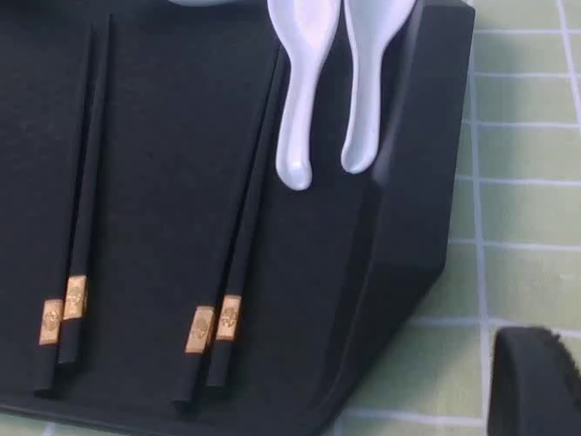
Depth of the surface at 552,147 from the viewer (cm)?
35.4 centimetres

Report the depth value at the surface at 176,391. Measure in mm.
276 millimetres

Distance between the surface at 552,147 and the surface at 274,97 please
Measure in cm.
13.1 centimetres

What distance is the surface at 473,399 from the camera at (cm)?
26.7 centimetres

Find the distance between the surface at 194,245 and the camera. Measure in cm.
32.5 centimetres

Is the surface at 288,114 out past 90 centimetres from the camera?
no

